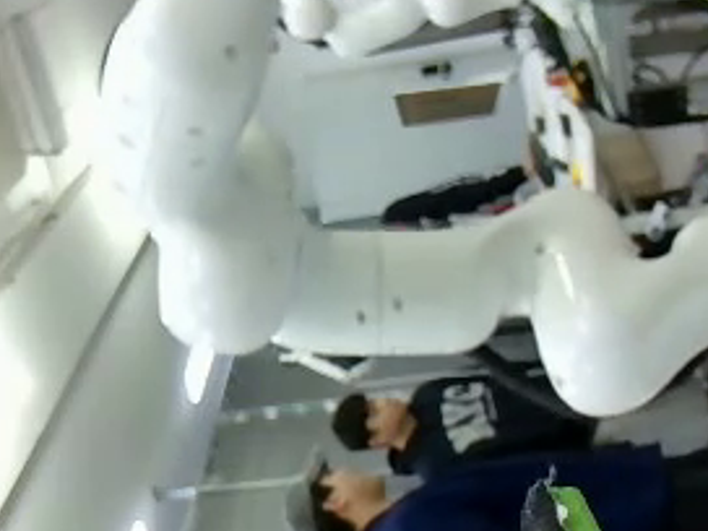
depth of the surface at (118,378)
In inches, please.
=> The camera sees the surface at (118,378) at a depth of 148.0 in.
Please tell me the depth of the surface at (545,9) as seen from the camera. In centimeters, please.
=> The z-distance from the camera to the surface at (545,9) is 223.8 cm.
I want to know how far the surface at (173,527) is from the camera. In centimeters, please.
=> Seen from the camera, the surface at (173,527) lies at a depth of 382.5 cm.
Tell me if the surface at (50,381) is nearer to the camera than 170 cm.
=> no
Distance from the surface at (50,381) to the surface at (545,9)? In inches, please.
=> distance from the surface at (545,9) to the surface at (50,381) is roughly 81.9 in
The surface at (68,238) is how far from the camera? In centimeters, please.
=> In camera coordinates, the surface at (68,238) has a depth of 350.8 cm.
